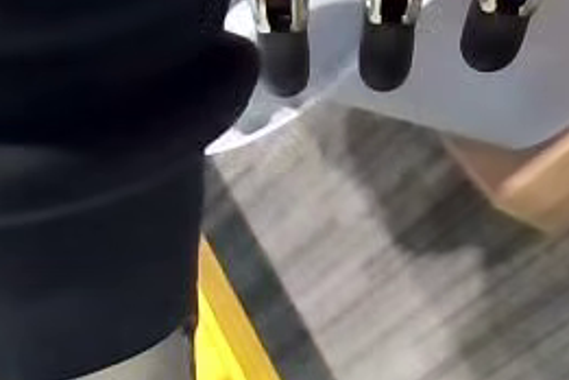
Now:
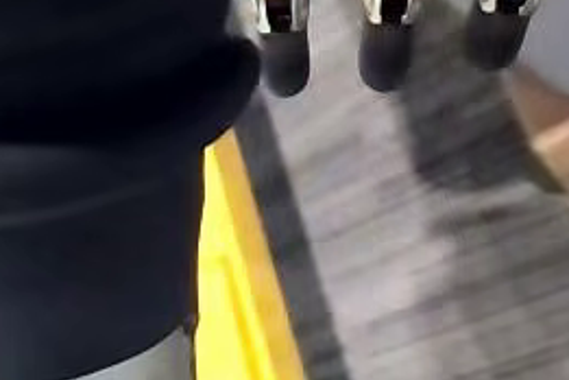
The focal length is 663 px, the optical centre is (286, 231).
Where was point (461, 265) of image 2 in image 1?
[461, 324]
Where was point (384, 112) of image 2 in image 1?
[353, 192]
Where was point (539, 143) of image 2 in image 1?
[502, 192]
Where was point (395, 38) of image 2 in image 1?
on the gripper
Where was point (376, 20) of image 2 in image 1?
on the gripper
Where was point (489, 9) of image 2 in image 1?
on the gripper
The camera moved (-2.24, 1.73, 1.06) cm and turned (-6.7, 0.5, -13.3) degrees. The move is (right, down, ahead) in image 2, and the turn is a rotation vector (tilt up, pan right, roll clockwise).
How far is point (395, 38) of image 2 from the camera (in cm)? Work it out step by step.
In image 1: it moves with the camera, so can't triangulate
Depth ≈ 18.1 cm
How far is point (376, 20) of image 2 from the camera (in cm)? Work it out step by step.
In image 1: it moves with the camera, so can't triangulate
Depth ≈ 17.6 cm
